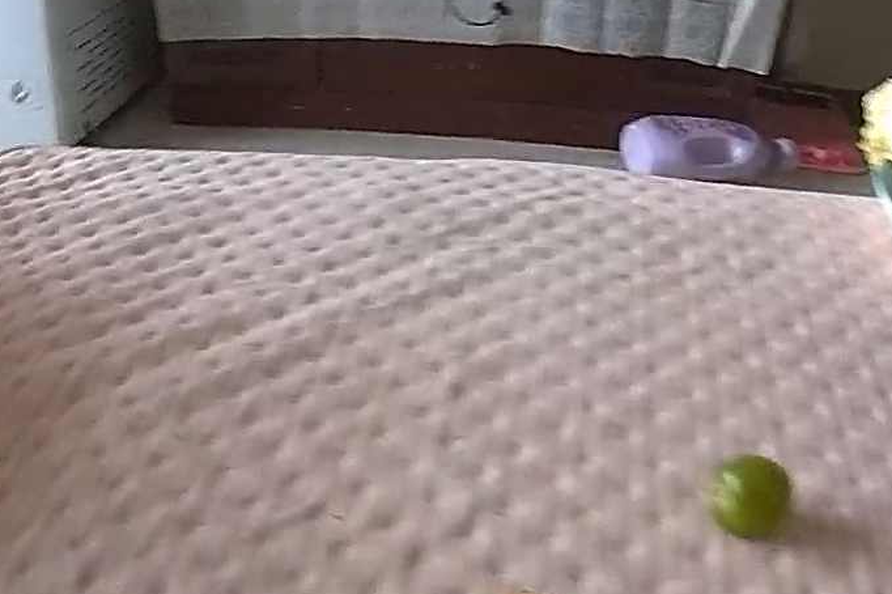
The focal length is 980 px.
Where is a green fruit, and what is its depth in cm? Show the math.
Location: (752, 495)
Endpoints: (705, 498), (793, 498)
Apparent size = 793 - 705 = 88 px
Physical size ≈ 2.9 cm
Distance = focal length · physical size / apparent size = 980 · 2.9 / 88 = 32.3 cm
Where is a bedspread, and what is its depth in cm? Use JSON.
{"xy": [223, 401], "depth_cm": 36.6}
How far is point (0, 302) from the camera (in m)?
0.410
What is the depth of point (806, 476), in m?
0.352
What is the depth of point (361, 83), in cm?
175.8
